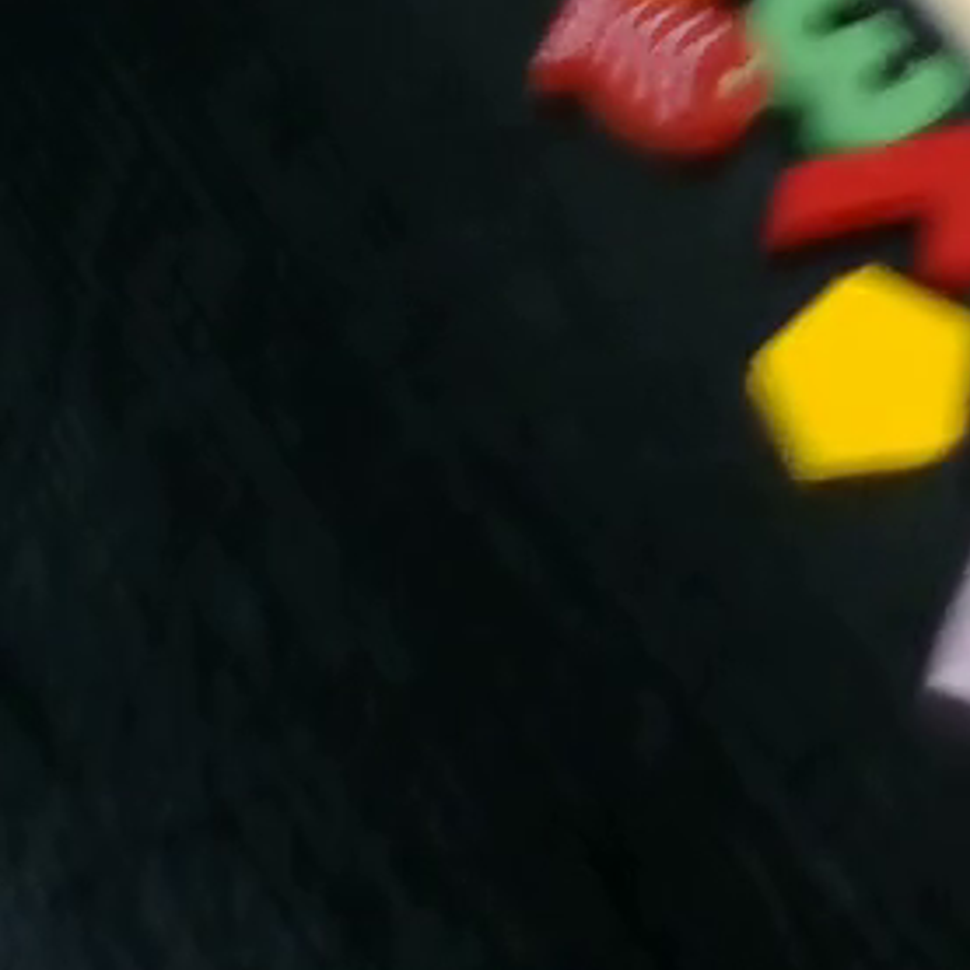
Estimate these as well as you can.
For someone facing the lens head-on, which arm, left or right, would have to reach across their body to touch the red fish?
Right
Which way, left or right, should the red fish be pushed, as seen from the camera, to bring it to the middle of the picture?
Left
